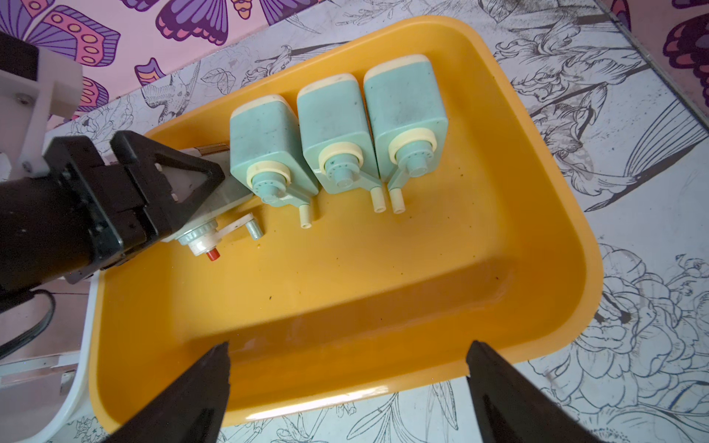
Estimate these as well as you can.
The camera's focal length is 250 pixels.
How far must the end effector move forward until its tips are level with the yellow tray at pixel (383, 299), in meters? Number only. 0.104
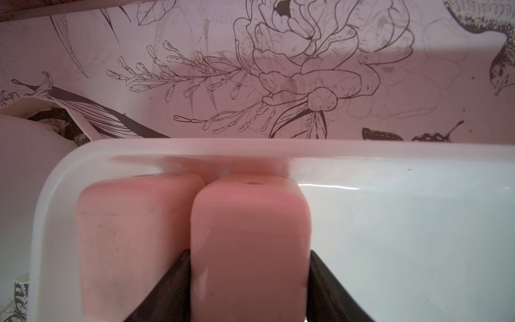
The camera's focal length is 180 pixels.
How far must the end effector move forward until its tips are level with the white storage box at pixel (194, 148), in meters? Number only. 0.018
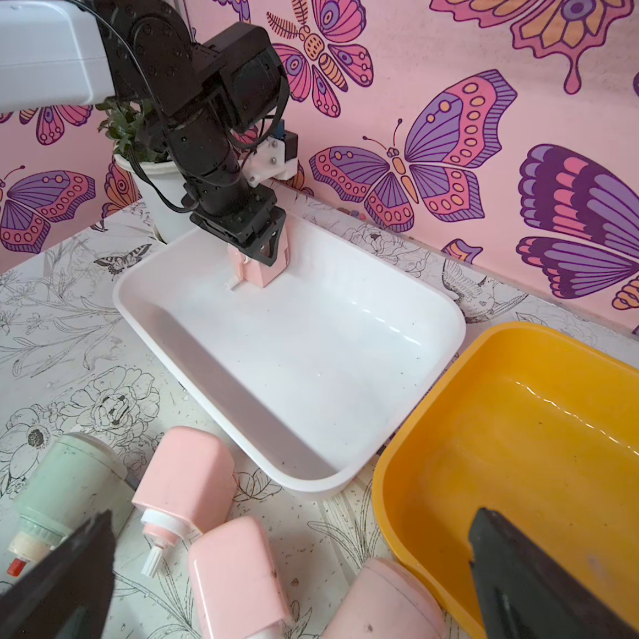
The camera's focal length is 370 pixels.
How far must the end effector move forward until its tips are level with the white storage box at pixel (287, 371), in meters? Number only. 0.301
